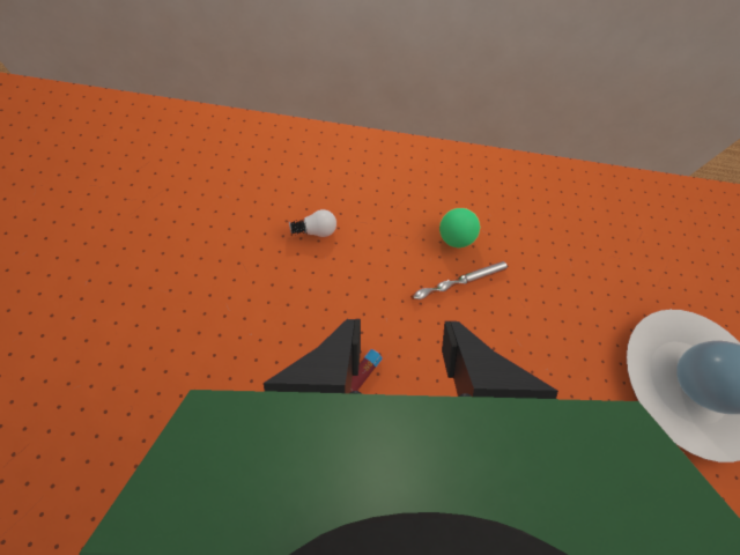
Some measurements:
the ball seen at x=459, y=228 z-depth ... 388 mm
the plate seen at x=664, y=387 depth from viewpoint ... 378 mm
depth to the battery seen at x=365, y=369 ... 344 mm
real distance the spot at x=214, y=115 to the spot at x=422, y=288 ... 332 mm
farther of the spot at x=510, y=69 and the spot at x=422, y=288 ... The spot at x=510, y=69
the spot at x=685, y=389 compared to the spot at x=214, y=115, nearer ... The spot at x=685, y=389
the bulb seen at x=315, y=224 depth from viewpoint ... 389 mm
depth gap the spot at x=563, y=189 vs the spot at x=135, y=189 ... 63 mm
